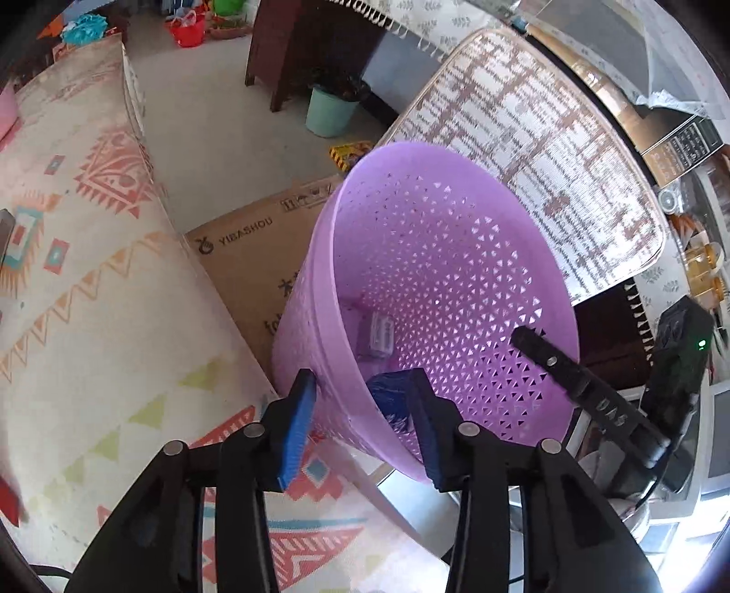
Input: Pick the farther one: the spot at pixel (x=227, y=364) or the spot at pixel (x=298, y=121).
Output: the spot at pixel (x=298, y=121)
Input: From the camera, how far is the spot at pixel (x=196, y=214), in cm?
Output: 86.7 centimeters
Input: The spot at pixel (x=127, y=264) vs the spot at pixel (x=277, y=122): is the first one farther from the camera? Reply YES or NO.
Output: NO
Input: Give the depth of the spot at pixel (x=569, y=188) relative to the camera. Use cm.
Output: 27.3 centimeters
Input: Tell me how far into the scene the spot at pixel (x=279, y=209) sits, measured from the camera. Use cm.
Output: 39.7 centimeters
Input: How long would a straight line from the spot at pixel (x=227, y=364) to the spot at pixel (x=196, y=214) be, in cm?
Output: 101.0 centimeters
